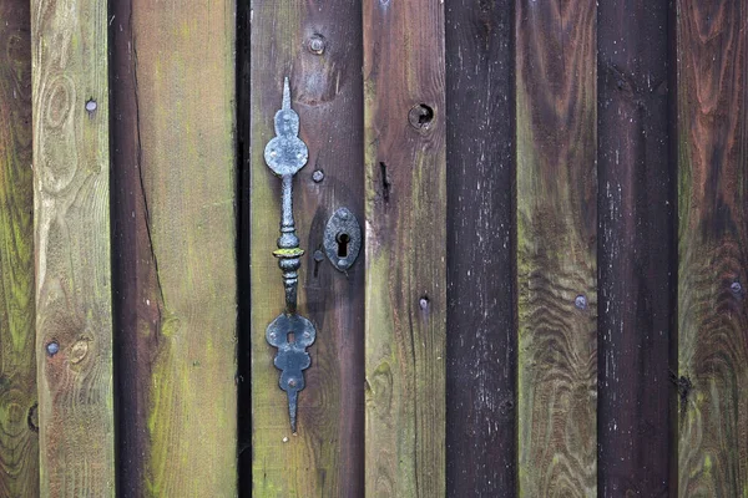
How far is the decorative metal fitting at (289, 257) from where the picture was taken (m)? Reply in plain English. The decorative metal fitting at (289, 257) lies at roughly 1.147 meters from the camera.
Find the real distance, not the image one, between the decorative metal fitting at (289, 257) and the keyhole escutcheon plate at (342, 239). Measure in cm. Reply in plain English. A string stretched from the decorative metal fitting at (289, 257) to the keyhole escutcheon plate at (342, 239) would measure 7.6 centimeters.
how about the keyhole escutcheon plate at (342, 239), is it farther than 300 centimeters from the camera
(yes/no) no
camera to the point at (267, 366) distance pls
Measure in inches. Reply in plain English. The range from the camera to the point at (267, 366) is 47.2 inches.
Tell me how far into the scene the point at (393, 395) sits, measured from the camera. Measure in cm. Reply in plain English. Looking through the camera, the point at (393, 395) is about 118.1 centimeters away.
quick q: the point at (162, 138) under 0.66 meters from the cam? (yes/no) no
